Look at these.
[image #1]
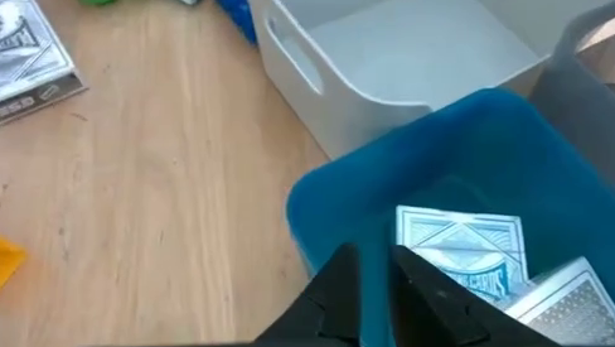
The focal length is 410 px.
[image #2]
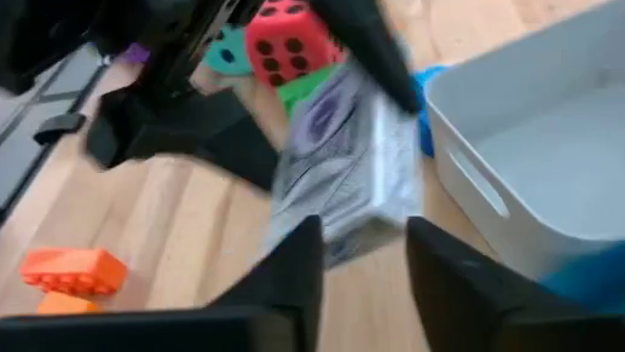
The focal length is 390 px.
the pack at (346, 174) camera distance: 125 millimeters.
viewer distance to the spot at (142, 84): 169 millimeters.
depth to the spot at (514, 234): 204 millimeters.
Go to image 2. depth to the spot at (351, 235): 119 millimeters.
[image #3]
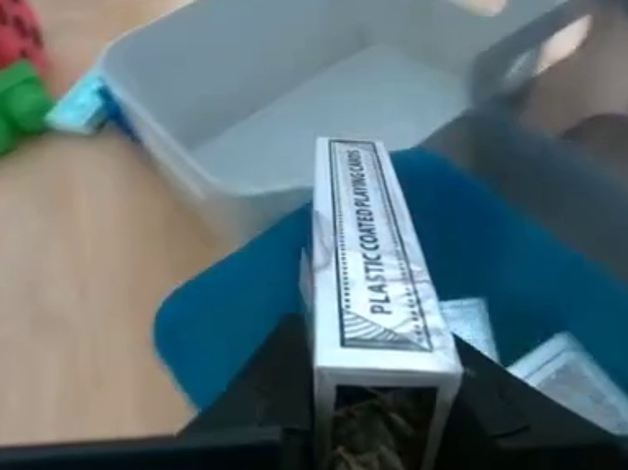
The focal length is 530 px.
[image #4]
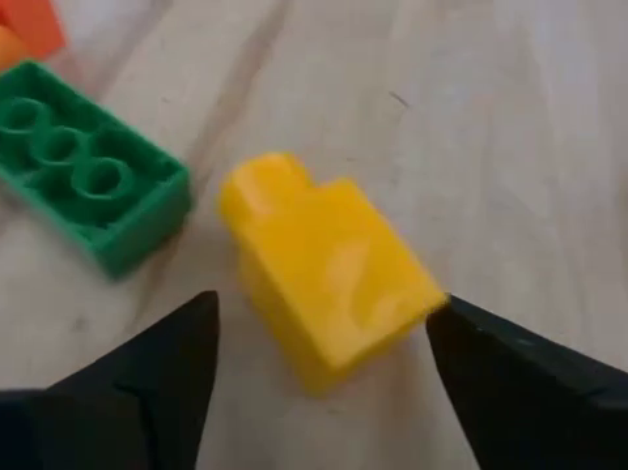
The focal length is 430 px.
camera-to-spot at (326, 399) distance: 105 millimeters.
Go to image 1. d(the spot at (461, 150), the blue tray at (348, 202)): 71 millimeters.
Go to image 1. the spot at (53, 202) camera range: 228 millimeters.
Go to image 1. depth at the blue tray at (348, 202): 192 millimeters.
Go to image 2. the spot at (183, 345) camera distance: 36 millimeters.
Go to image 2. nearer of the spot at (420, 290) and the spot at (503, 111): The spot at (420, 290).
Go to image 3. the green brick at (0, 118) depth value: 338 millimeters.
